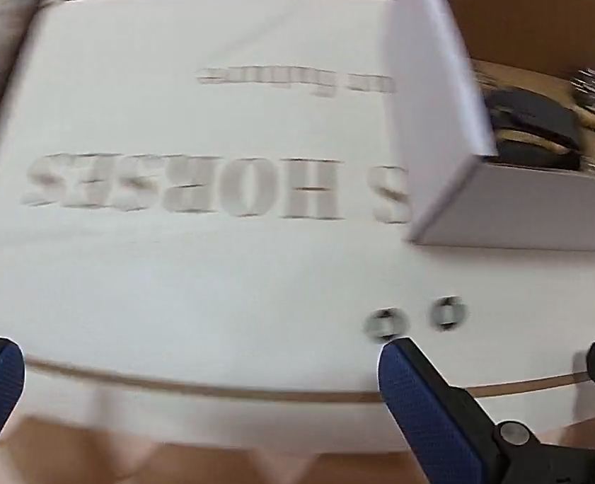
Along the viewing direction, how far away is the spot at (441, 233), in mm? 176 millimeters.
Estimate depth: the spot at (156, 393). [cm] 15.6 centimeters.
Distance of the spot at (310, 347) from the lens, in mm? 168 millimeters.
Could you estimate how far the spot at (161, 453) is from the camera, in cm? 14.8 centimeters.
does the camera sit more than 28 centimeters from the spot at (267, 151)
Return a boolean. False
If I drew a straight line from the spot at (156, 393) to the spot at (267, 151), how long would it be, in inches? 4.6 inches.
